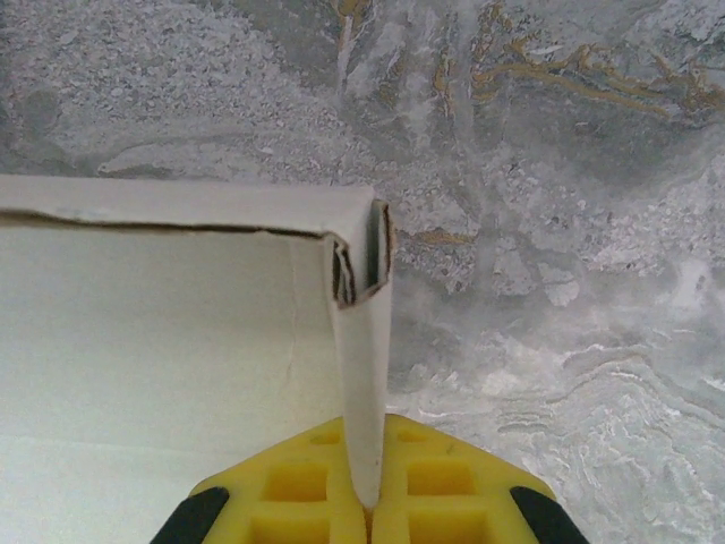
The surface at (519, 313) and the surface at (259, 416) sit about 90 millimeters from each other.
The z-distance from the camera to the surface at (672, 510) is 158 millimeters.
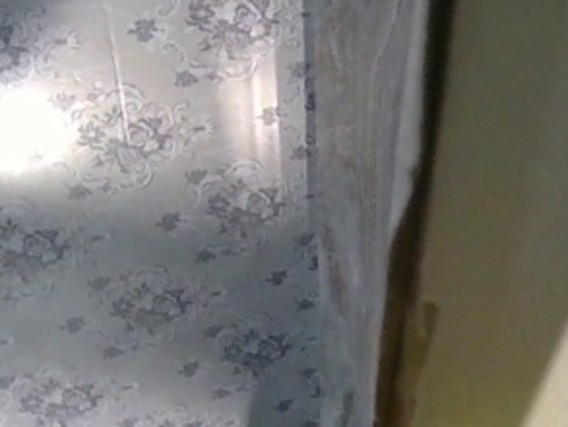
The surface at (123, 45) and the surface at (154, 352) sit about 203 millimeters from each other.
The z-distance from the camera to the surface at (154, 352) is 501 millimeters.
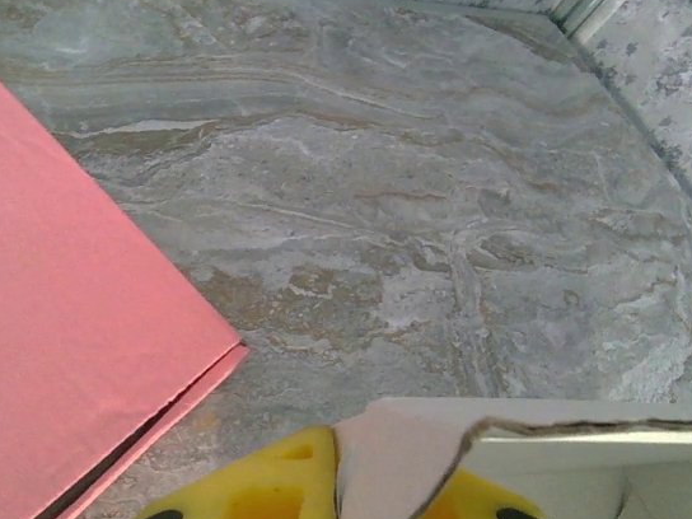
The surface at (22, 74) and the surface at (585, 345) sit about 335 millimeters from each other.
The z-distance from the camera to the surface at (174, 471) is 175 millimeters.
